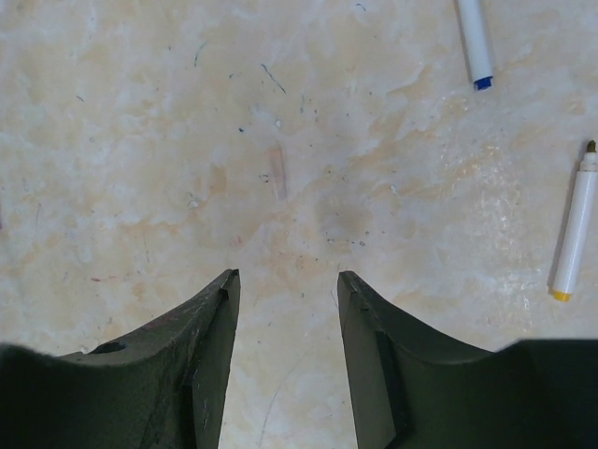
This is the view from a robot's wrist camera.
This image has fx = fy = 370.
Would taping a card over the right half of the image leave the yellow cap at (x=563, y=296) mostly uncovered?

No.

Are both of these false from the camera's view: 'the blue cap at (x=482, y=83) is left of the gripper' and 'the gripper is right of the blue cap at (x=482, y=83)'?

Yes.

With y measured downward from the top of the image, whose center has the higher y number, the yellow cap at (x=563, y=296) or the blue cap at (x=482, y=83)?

The yellow cap.

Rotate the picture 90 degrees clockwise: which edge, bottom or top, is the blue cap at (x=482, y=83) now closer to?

Bottom.

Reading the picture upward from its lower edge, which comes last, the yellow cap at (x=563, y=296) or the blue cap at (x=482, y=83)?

The blue cap.

